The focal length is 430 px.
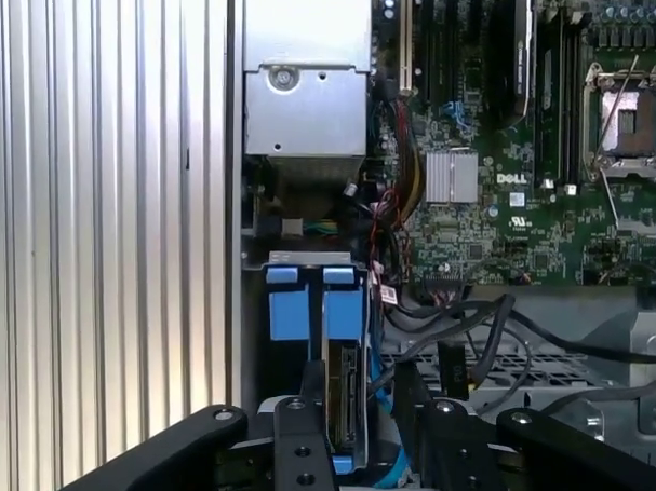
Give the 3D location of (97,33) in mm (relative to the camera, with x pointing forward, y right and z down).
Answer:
(377, -205, -189)

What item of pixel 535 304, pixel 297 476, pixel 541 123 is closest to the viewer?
pixel 297 476

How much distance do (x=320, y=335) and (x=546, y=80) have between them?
0.288 metres

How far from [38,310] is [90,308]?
1.82 inches

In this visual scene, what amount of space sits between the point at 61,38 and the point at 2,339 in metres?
0.272

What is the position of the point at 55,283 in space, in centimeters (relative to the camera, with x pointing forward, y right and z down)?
(37.5, -24.2, 3.4)

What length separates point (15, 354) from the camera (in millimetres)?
373

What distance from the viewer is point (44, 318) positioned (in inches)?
14.65

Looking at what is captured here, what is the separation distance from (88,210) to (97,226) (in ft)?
0.052

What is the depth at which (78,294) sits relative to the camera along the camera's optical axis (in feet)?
1.229

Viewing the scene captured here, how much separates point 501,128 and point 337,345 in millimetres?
223

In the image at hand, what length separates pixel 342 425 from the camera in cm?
23.8

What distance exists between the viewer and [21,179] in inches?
14.69

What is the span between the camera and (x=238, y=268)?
221 mm

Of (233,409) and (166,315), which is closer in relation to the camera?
(233,409)

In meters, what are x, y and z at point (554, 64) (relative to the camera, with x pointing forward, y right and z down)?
(0.356, 0.190, -0.152)

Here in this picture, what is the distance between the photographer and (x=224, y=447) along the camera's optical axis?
0.101m

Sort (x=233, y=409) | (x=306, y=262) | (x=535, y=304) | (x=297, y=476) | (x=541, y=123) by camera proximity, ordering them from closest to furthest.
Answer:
(x=297, y=476) < (x=233, y=409) < (x=306, y=262) < (x=541, y=123) < (x=535, y=304)

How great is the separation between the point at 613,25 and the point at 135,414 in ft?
1.777

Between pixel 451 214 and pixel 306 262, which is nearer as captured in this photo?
pixel 306 262

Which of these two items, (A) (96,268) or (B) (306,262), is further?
(A) (96,268)

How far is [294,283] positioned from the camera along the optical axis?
234 millimetres

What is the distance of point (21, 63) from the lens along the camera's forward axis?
0.373 m
